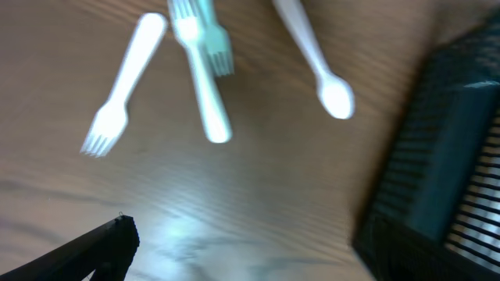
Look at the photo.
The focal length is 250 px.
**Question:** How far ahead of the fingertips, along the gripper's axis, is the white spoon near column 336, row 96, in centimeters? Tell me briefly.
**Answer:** Approximately 21.2 cm.

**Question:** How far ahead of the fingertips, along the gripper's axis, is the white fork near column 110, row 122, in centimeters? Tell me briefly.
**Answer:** Approximately 17.6 cm.

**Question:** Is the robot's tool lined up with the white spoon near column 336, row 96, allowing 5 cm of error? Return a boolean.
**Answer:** false

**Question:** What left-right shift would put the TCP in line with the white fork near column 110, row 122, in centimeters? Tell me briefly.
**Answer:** Roughly 14.9 cm left.

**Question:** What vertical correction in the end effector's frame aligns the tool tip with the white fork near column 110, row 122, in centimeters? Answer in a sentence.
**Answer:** The gripper should go 2.7 cm down.

